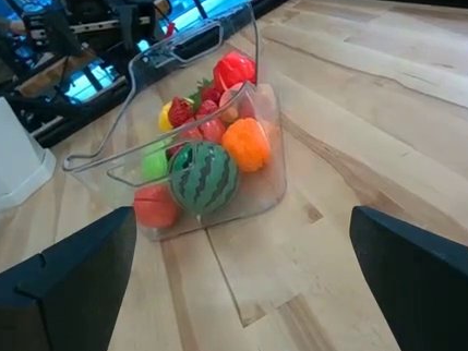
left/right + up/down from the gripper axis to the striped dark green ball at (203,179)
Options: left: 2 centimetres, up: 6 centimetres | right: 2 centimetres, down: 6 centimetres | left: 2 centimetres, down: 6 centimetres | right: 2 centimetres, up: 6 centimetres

left: 2 centimetres, down: 6 centimetres

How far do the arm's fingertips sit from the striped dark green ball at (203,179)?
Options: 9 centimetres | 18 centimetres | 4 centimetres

18 centimetres

